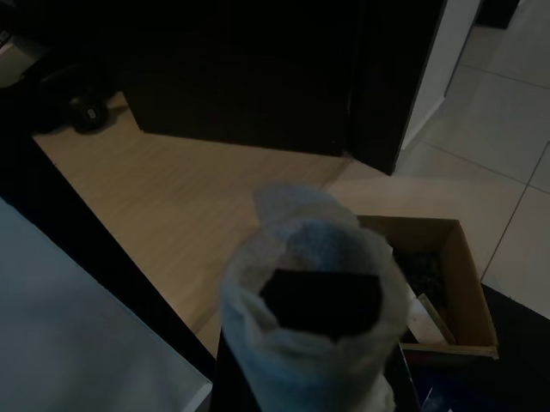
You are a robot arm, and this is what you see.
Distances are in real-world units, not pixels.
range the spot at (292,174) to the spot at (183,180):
13.0 in
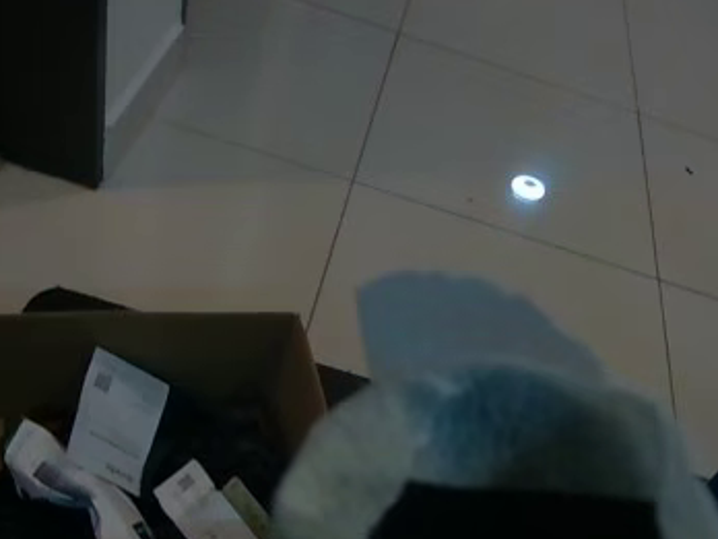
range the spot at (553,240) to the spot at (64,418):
29.5 in
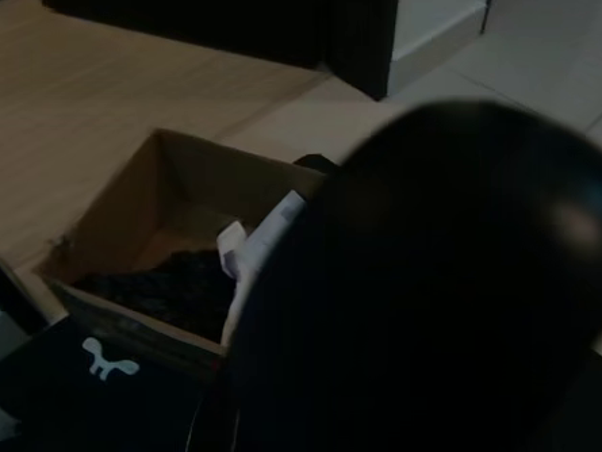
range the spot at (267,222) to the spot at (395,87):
18.7 in
